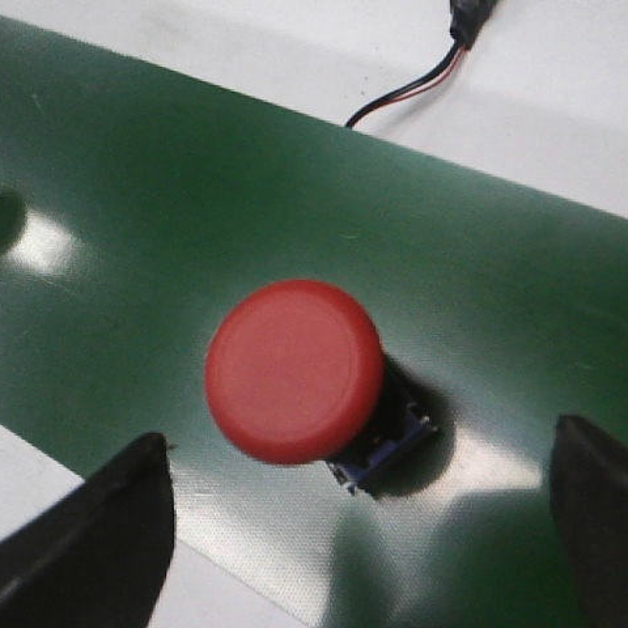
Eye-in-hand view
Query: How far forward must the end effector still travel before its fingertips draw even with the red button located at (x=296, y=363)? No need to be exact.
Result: 1 cm.
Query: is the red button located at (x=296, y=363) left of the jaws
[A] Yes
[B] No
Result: A
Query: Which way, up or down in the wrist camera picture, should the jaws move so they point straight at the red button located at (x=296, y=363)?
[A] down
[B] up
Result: B
